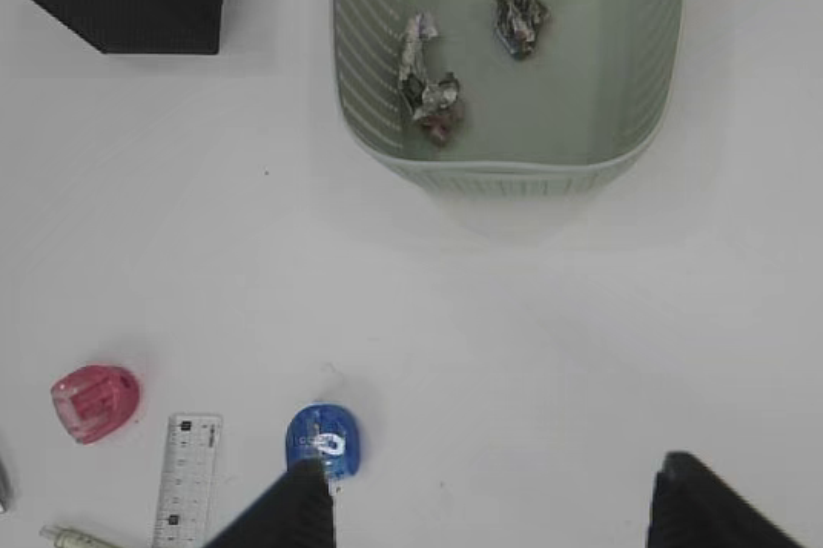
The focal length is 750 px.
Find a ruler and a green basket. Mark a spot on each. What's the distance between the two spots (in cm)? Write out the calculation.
Ruler: at (181, 502), depth ≈ 41.3 cm
Green basket: at (561, 118), depth ≈ 41.8 cm
Difference across the image ≈ 29.6 cm
Depth difference = 41.8 − 41.3 = 0.5 cm
Total distance = √(difference across the image² + depth difference²) = √(29.6² + 0.5²) = 29.6 cm
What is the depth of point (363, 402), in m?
0.414
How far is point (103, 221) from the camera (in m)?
0.436
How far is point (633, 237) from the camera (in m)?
0.411
